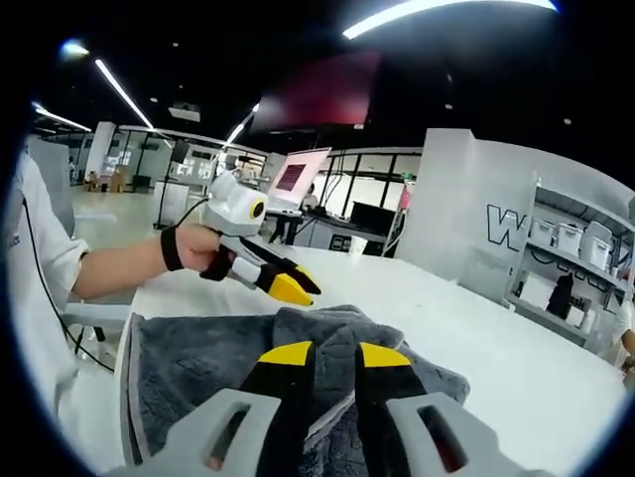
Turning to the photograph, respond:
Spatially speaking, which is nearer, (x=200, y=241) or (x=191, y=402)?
(x=191, y=402)

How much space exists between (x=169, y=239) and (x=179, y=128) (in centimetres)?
731.6

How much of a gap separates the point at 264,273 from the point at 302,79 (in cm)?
82.9

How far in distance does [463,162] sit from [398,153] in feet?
5.94

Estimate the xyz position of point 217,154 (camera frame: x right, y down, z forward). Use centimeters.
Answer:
(-368.6, -308.9, 565.2)

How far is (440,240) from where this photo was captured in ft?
7.82

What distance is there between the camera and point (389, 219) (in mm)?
3356

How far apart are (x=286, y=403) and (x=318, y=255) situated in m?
0.68

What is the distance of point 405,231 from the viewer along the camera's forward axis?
2761mm

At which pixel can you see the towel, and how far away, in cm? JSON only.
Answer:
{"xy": [198, 363], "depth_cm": 14.2}

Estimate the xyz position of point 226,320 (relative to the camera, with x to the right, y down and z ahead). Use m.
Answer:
(-0.126, 0.087, 0.222)

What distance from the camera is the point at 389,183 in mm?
3851

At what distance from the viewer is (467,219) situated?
216.7 centimetres

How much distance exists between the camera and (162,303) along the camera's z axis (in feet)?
0.70

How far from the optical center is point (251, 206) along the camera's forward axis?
242mm

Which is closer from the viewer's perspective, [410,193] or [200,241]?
[200,241]

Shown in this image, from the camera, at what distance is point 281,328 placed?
0.22 metres

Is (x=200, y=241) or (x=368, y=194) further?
(x=368, y=194)
